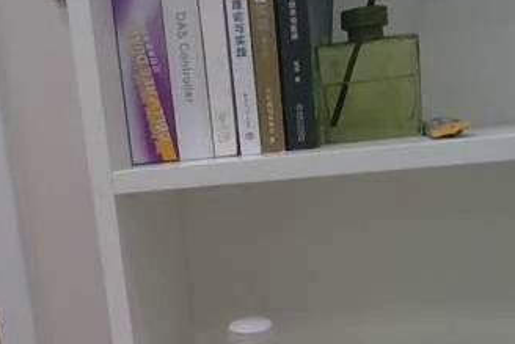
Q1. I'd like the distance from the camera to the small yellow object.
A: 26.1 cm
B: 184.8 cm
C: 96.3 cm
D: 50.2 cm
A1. D: 50.2 cm

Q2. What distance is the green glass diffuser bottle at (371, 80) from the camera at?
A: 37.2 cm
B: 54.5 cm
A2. B: 54.5 cm

